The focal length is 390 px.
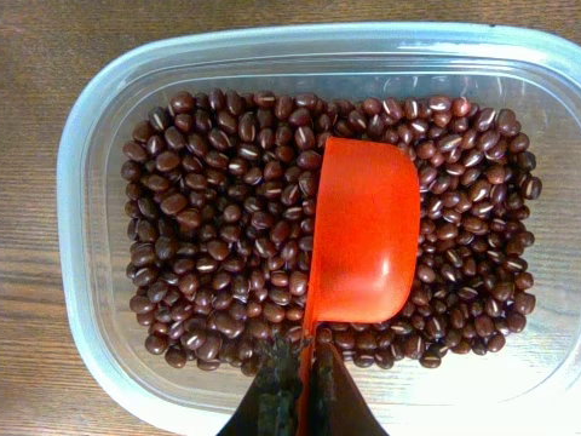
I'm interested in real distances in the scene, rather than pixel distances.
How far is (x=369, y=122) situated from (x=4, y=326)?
0.215 meters

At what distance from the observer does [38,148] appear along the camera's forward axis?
19.8 cm

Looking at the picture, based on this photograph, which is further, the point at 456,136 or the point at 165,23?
the point at 165,23

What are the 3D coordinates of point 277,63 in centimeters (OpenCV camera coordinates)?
(-0.3, -4.3, 11.0)

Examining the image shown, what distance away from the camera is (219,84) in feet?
0.392

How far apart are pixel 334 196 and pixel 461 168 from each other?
52 mm

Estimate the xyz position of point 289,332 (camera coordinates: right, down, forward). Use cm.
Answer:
(0.0, 3.8, 13.0)

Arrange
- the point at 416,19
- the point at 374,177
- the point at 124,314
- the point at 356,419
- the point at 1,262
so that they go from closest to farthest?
the point at 356,419, the point at 374,177, the point at 124,314, the point at 416,19, the point at 1,262

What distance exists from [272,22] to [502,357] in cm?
18.4

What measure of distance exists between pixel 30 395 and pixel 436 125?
24.1 cm

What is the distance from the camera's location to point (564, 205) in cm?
16.1

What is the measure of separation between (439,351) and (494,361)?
63 millimetres

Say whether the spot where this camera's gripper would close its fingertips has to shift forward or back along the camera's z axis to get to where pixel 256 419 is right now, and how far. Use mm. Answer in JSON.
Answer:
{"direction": "back", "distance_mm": 36}

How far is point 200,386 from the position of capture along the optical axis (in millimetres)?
128

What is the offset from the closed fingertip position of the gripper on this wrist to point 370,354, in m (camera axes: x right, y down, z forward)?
(0.024, 0.013, 0.041)

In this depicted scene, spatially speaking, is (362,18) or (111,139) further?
(362,18)

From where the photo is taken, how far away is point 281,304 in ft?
0.424

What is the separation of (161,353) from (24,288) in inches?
4.72

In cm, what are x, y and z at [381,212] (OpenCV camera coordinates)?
(2.5, -0.1, 10.5)

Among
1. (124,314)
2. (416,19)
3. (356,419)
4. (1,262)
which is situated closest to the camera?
(356,419)

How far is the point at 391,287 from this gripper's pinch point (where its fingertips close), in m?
0.030

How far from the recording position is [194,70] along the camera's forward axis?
0.374 ft

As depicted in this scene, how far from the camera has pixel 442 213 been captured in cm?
13.2

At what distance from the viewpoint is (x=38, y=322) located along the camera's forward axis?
0.686 ft

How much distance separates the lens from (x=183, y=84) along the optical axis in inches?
4.69

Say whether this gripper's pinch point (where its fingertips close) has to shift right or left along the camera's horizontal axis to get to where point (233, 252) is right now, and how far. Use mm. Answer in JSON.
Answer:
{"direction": "left", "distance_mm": 23}

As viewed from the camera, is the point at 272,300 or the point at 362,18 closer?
the point at 272,300
